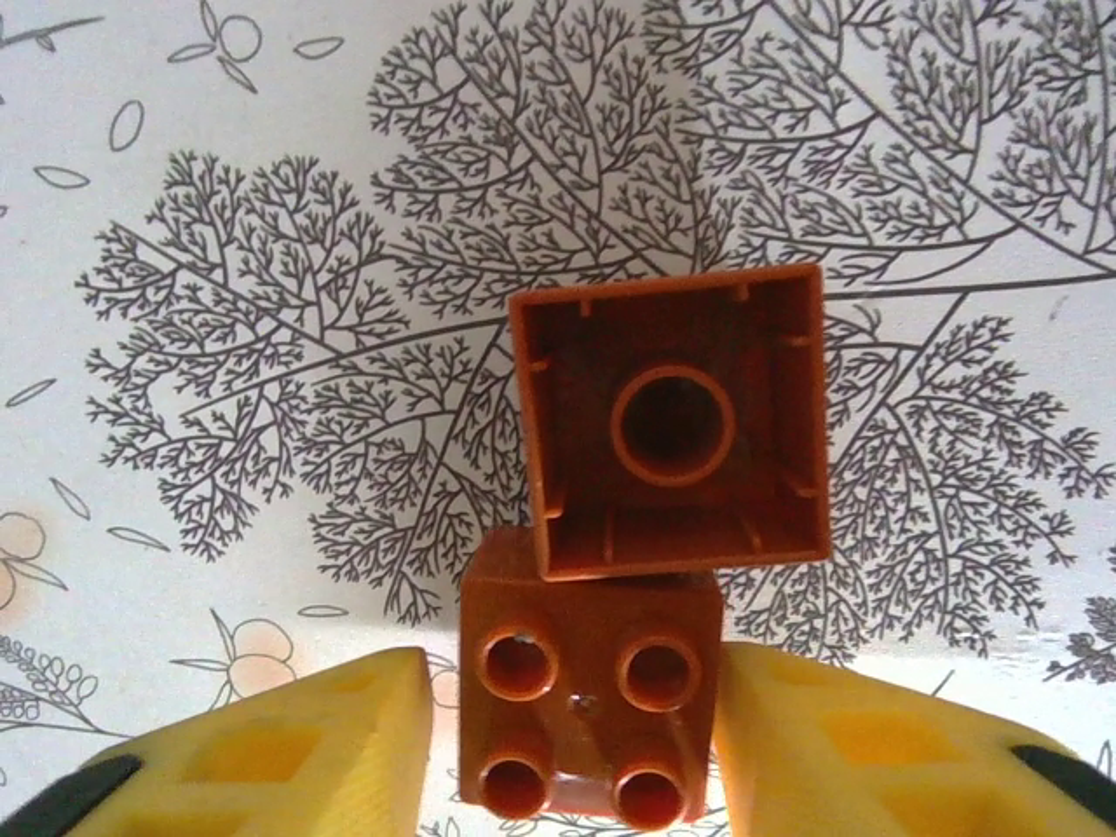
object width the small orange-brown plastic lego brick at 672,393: 3.1 cm.
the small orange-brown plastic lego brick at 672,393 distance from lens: 8.3 cm.
